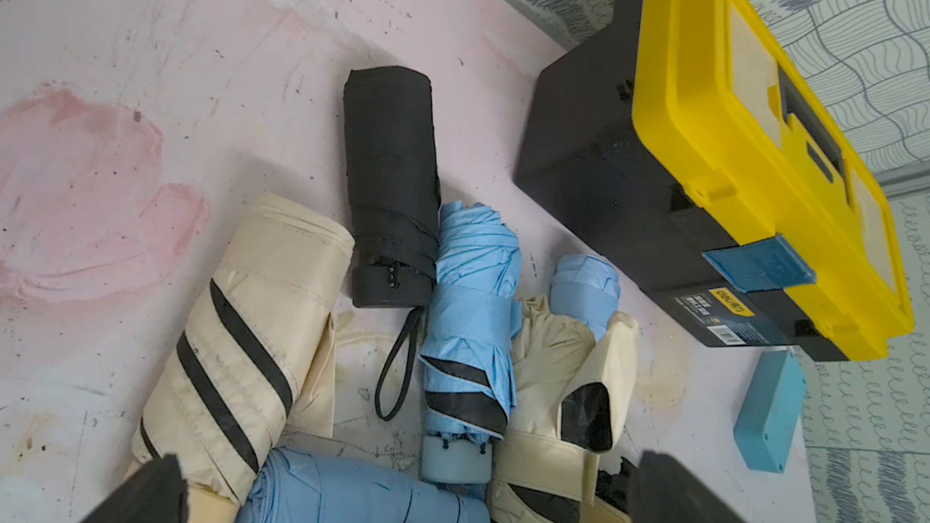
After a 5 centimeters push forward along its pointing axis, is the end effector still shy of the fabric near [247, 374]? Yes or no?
Yes
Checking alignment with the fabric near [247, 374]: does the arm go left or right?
Left
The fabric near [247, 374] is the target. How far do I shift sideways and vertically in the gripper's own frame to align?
Left 7.8 centimeters and down 9.1 centimeters
